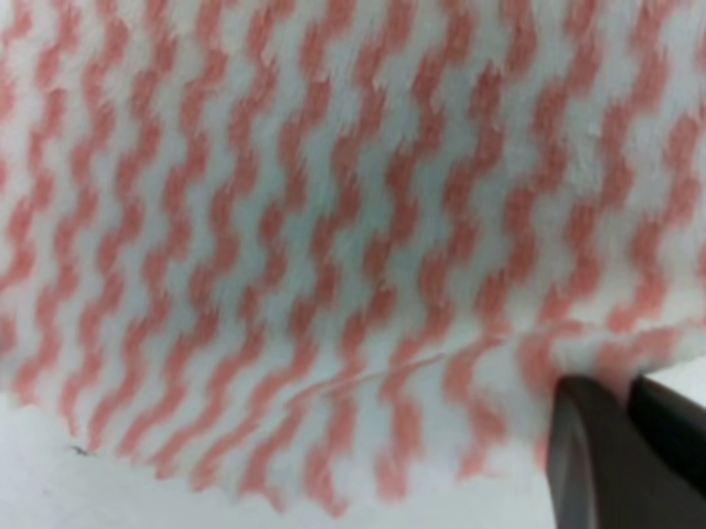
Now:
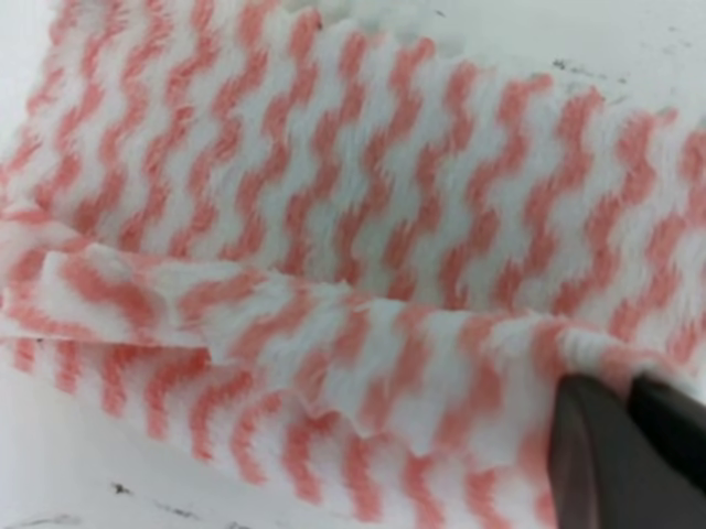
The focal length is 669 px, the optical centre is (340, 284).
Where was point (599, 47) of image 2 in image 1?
out of view
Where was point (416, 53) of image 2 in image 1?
out of view
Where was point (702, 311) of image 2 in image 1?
out of view
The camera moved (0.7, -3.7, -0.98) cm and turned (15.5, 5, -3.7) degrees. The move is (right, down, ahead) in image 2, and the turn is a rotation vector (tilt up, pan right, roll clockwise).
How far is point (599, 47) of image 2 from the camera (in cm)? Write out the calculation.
Match in image 1: out of view, so can't triangulate
Estimated depth ≈ 17.7 cm
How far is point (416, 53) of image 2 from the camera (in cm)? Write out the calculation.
Match in image 1: out of view, so can't triangulate
Estimated depth ≈ 17.4 cm
